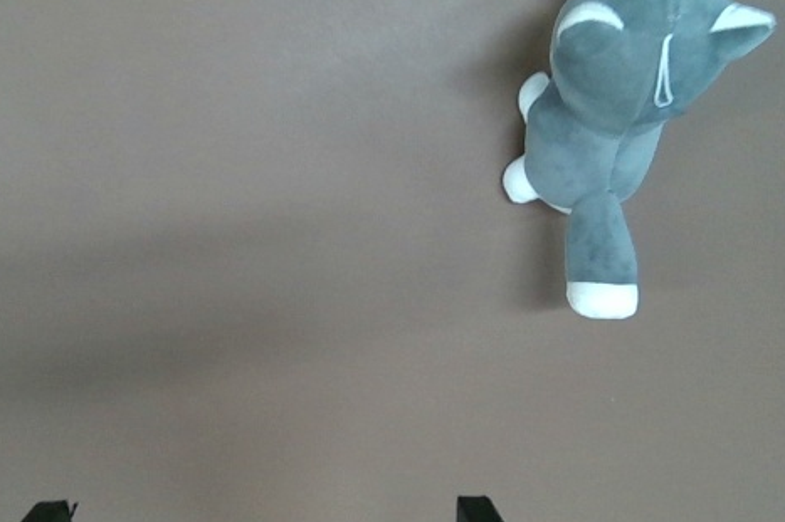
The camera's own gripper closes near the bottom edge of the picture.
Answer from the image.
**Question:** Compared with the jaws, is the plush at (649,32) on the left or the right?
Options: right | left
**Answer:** right

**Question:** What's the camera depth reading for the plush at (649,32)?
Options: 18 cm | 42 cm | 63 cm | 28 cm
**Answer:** 42 cm

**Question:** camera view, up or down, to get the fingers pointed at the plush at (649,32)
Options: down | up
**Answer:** up

